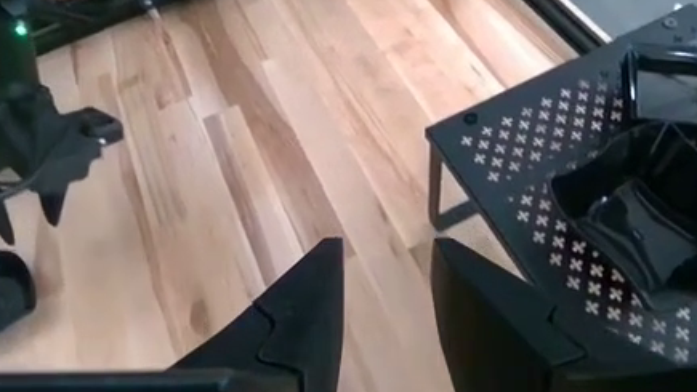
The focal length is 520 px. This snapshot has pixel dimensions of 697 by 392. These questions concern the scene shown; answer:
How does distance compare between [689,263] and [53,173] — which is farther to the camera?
[53,173]

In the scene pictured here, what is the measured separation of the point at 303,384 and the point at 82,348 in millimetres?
491

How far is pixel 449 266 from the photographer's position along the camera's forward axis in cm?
9.2

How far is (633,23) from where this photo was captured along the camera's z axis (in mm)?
1647

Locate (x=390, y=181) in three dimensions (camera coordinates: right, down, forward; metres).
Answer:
(0.042, -0.015, 0.519)

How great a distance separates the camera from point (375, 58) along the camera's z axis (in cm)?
60.1

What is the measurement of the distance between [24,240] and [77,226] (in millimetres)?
57

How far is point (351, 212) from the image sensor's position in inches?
20.03

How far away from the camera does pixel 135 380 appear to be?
0.117 feet

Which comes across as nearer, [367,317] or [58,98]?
[367,317]

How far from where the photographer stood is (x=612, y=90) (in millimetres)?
354

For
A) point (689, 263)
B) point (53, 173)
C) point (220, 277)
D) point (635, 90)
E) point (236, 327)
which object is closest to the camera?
point (236, 327)

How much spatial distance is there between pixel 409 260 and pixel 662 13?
1.660m

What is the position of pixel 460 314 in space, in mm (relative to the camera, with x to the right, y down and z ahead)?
(18, 19, 87)

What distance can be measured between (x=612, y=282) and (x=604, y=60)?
168 mm

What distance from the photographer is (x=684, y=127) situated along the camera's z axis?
0.304 metres

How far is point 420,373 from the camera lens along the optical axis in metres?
0.430

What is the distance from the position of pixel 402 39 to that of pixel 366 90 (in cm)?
8.7

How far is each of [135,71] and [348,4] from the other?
0.282 metres

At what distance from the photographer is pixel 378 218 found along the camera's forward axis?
501 millimetres

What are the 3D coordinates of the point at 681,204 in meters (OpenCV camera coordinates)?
(0.190, 0.004, 0.297)

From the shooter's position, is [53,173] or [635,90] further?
[53,173]

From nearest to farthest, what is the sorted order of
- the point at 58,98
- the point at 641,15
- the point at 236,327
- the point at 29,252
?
the point at 236,327 → the point at 29,252 → the point at 58,98 → the point at 641,15
